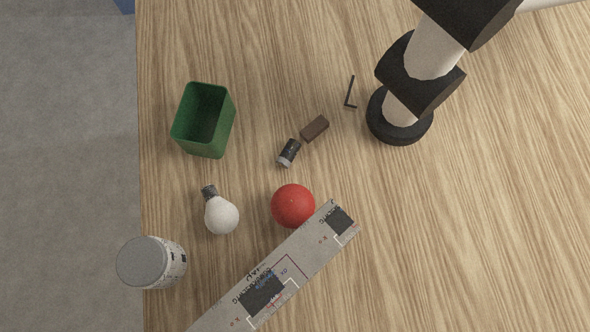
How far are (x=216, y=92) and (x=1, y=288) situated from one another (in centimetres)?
136.2

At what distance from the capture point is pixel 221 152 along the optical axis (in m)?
0.666

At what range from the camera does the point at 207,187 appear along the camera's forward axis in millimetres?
621

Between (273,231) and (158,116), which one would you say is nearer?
(273,231)

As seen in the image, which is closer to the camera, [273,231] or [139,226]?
[273,231]

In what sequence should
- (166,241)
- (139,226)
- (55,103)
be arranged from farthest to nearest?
(55,103), (139,226), (166,241)

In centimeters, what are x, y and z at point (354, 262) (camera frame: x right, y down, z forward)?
(9.9, 16.0, 61.1)

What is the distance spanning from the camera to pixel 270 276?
1.379 ft

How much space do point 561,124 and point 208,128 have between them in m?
0.655

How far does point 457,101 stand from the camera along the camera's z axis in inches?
27.23

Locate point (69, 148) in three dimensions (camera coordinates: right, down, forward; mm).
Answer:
(-955, -74, 1584)

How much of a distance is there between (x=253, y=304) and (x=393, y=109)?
37.5cm

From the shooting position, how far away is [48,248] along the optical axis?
1459 mm

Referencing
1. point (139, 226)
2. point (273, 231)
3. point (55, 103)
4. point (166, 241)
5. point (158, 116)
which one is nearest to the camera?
point (166, 241)

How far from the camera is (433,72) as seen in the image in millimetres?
483

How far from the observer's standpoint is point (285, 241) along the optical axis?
43.1 centimetres

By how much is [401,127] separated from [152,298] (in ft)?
1.664

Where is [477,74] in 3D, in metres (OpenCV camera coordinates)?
(0.355, -0.177, 0.707)

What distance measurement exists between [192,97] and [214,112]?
0.049 m

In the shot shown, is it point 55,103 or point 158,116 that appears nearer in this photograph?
point 158,116

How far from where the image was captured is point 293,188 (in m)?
0.589

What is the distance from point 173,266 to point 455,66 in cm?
49.9

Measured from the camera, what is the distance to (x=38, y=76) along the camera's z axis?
1.700 meters
